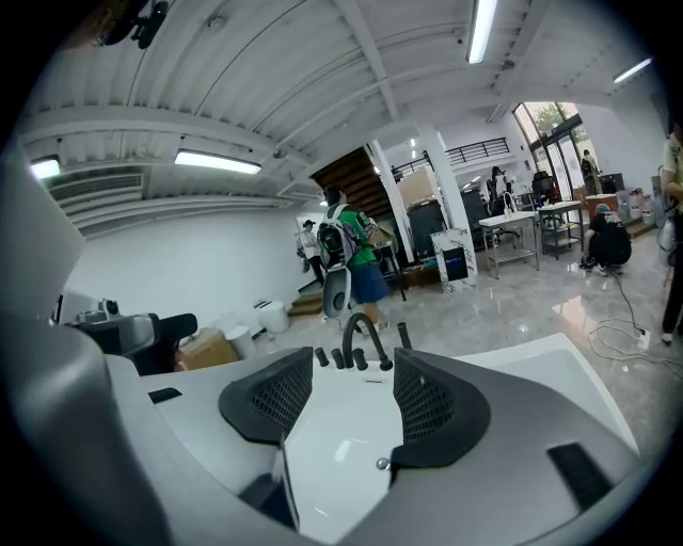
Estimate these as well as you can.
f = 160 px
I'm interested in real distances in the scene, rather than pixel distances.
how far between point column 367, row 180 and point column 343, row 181 ~571 mm
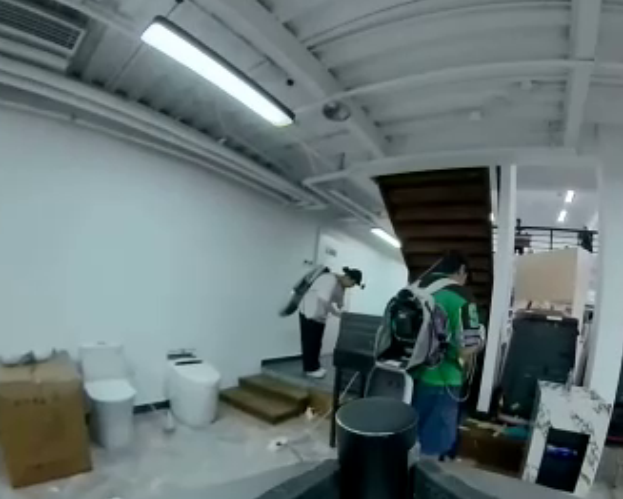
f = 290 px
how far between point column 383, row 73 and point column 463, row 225 ~2059 mm
